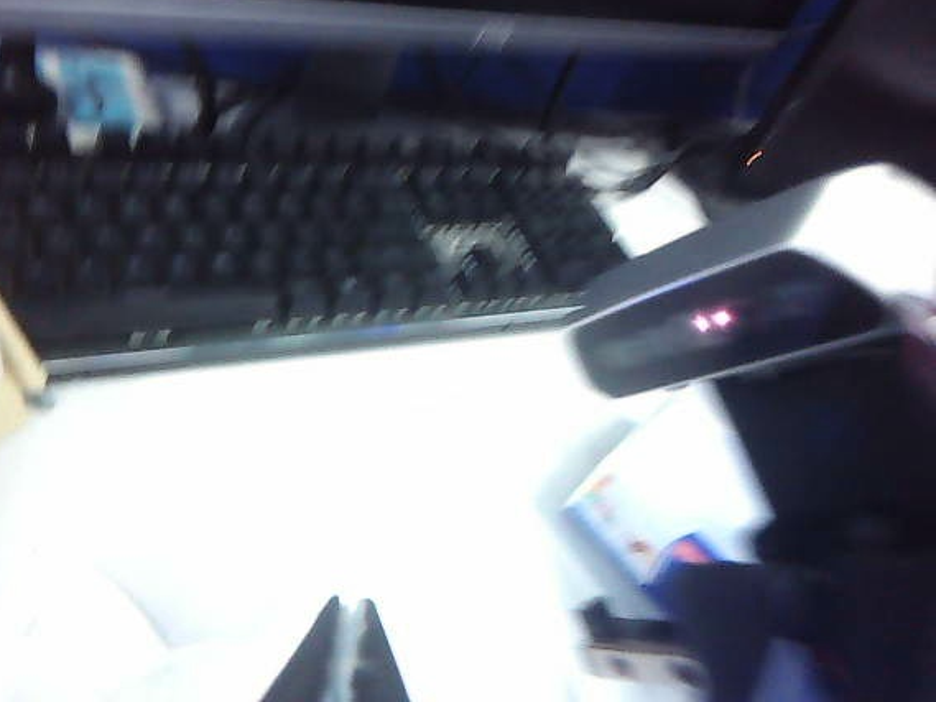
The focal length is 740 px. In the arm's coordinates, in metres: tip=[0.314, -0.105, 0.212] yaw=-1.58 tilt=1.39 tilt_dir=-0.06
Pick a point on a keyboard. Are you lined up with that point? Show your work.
Keyboard: at (148, 250)
Where the gripper would land if lowered straight down: below the image
Error right in the image: about -0.085 m
Error up in the image: about 0.232 m
Image right, in the arm's axes = (cos(yaw), sin(yaw)) = (cos(-1.58), sin(-1.58)) = (-0.009, -1.000)
Image up, in the arm's axes = (-sin(yaw), cos(yaw)) = (1.000, -0.009)
Move = error right * image right + error up * image up = -0.085 * (-0.009, -1.000) + 0.232 * (1.000, -0.009) = (0.233, 0.083) m
Goal = tip + move = (0.314, -0.105) + (0.233, 0.083) = (0.547, -0.022) m
Length of the move = sqrt(0.233^2 + 0.083^2) = 0.247 m
Lined up (within 0.02 m)? 0.247 >= 0.02, so no
